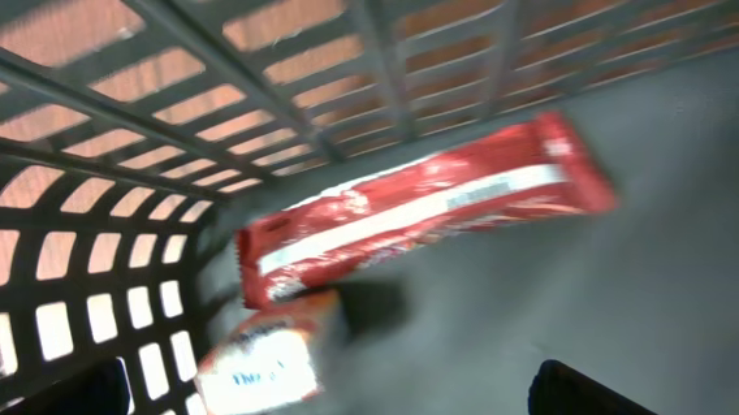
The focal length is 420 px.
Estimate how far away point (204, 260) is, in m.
0.248
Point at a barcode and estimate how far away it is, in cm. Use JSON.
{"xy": [497, 189], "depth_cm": 18.2}
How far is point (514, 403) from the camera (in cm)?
21.1
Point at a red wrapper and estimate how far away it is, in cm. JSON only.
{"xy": [521, 176], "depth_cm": 18.0}
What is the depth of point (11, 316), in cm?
14.9
